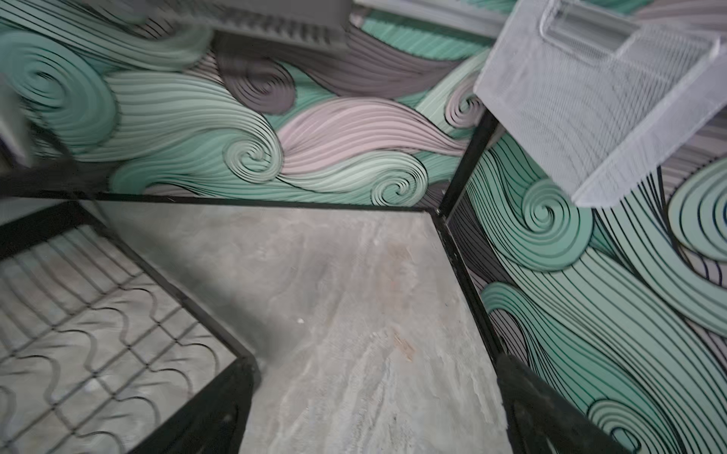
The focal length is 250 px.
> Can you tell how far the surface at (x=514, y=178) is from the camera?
about 490 mm
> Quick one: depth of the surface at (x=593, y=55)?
about 268 mm
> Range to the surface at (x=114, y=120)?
about 449 mm
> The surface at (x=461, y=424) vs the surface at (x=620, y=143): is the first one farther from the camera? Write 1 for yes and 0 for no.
1
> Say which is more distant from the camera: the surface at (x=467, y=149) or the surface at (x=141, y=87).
the surface at (x=467, y=149)
